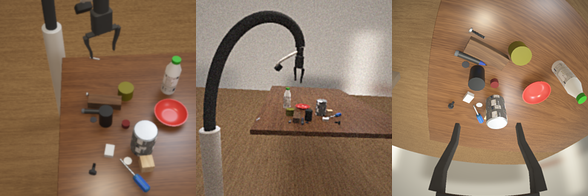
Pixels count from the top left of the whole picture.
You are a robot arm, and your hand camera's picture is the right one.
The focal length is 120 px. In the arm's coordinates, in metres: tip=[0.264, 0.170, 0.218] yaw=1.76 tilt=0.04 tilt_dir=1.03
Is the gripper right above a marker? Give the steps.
Marker: pixel (469, 57)
Going straight down, the gripper lands at: (485, 52)
Gap right in the picture ≈ -0.045 m
Gap up in the picture ≈ -0.022 m
Picture right, in the arm's axes = (cos(yaw), sin(yaw)) = (cos(1.76), sin(1.76)) = (-0.188, 0.982)
Picture up, in the arm's axes = (-sin(yaw), cos(yaw)) = (-0.982, -0.188)
Move = gap right × picture right + gap up × picture up = -0.045 × (-0.188, 0.982) + (-0.022) × (-0.982, -0.188) = (0.030, -0.040) m
New position = tip + move = (0.264, 0.170) + (0.030, -0.040) = (0.294, 0.130) m
Distance to move = √(0.030² + (-0.040)²) = 0.050 m
Lined up (within 0.02 m)? 0.050 ≥ 0.02, so no
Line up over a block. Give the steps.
Block: pixel (486, 53)
Going straight down, the gripper lands at: (485, 52)
Gap right in the picture ≈ 0.003 m
Gap up in the picture ≈ -0.004 m
Picture right, in the arm's axes = (cos(yaw), sin(yaw)) = (cos(1.76), sin(1.76)) = (-0.188, 0.982)
Picture up, in the arm's axes = (-sin(yaw), cos(yaw)) = (-0.982, -0.188)
Move = gap right × picture right + gap up × picture up = 0.003 × (-0.188, 0.982) + (-0.004) × (-0.982, -0.188) = (0.003, 0.004) m
New position = tip + move = (0.264, 0.170) + (0.003, 0.004) = (0.267, 0.174) m
Distance to move = √(0.003² + 0.004²) = 0.005 m
Already lined up (within 0.02 m)? 0.005 < 0.02, so yes
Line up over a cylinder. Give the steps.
Cylinder: pixel (477, 78)
Going straight down, the gripper lands at: (485, 52)
Gap right in the picture ≈ -0.023 m
Gap up in the picture ≈ -0.059 m
Picture right, in the arm's axes = (cos(yaw), sin(yaw)) = (cos(1.76), sin(1.76)) = (-0.188, 0.982)
Picture up, in the arm's axes = (-sin(yaw), cos(yaw)) = (-0.982, -0.188)
Move = gap right × picture right + gap up × picture up = -0.023 × (-0.188, 0.982) + (-0.059) × (-0.982, -0.188) = (0.062, -0.011) m
New position = tip + move = (0.264, 0.170) + (0.062, -0.011) = (0.326, 0.159) m
Distance to move = √(0.062² + (-0.011)²) = 0.063 m
Already lined up (within 0.02 m)? 0.063 ≥ 0.02, so no
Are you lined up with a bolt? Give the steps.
Bolt: pixel (476, 32)
Going straight down, the gripper lands at: (485, 52)
Gap right in the picture ≈ -0.019 m
Gap up in the picture ≈ 0.047 m
Picture right, in the arm's axes = (cos(yaw), sin(yaw)) = (cos(1.76), sin(1.76)) = (-0.188, 0.982)
Picture up, in the arm's axes = (-sin(yaw), cos(yaw)) = (-0.982, -0.188)
Move = gap right × picture right + gap up × picture up = -0.019 × (-0.188, 0.982) + 0.047 × (-0.982, -0.188) = (-0.043, -0.027) m
New position = tip + move = (0.264, 0.170) + (-0.043, -0.027) = (0.221, 0.143) m
Distance to move = √((-0.043)² + (-0.027)²) = 0.051 m
Lined up (within 0.02 m)? 0.051 ≥ 0.02, so no
